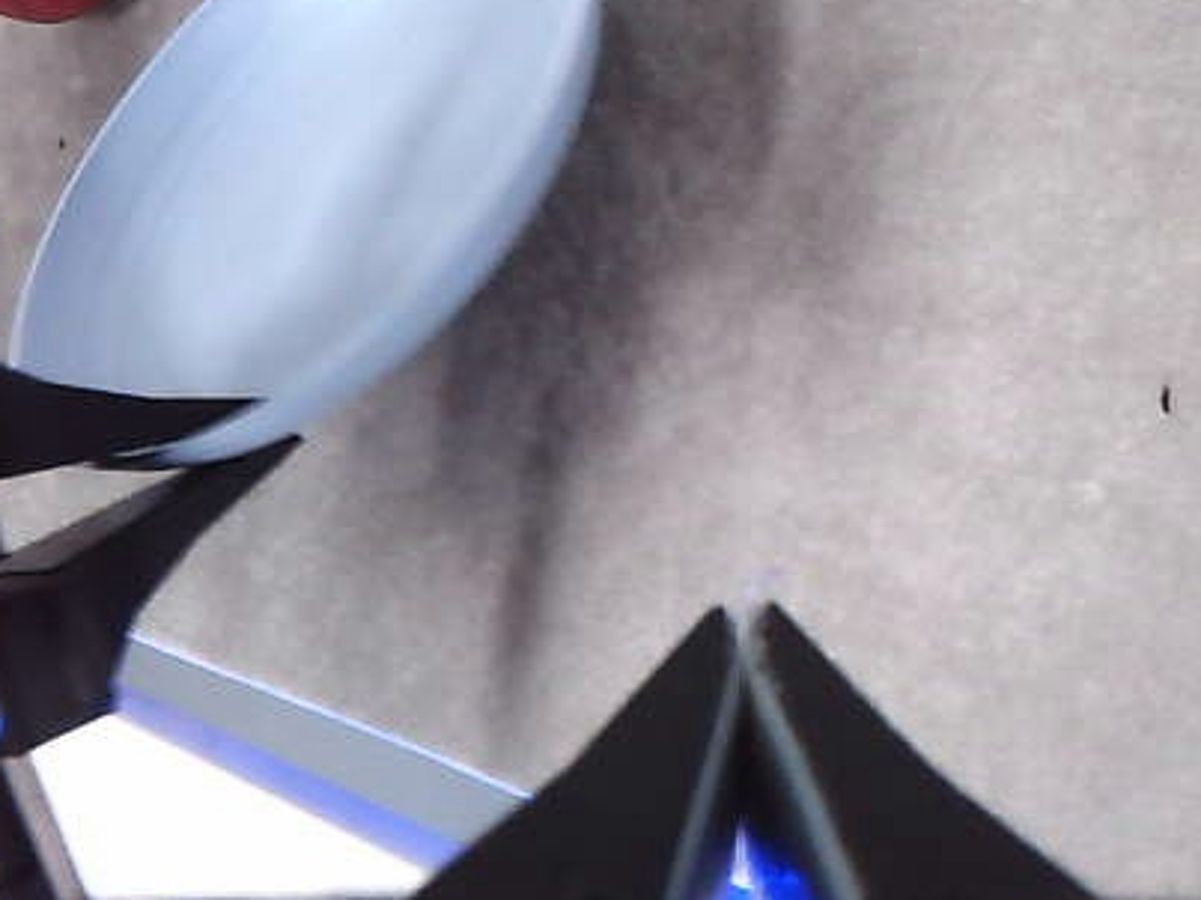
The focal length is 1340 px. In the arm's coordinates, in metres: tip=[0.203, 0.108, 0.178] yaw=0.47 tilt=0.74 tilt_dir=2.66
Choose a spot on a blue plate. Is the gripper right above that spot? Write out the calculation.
Blue plate: at (341, 144)
Spot straight below the gripper: (1121, 656)
Error right in the picture ≈ -0.199 m
Error up in the picture ≈ 0.137 m
Picture right, in the arm's axes = (cos(yaw), sin(yaw)) = (cos(0.47), sin(0.47)) = (0.892, 0.453)
Picture up, in the arm's axes = (-sin(yaw), cos(yaw)) = (-0.453, 0.892)
Move = error right × picture right + error up × picture up = -0.199 × (0.892, 0.453) + 0.137 × (-0.453, 0.892) = (-0.240, 0.032) m
Target = tip + move = (0.203, 0.108) + (-0.240, 0.032) = (-0.037, 0.140) m
Distance to move = √((-0.240)² + 0.032²) = 0.242 m
Lined up (within 0.02 m)? 0.242 ≥ 0.02, so no
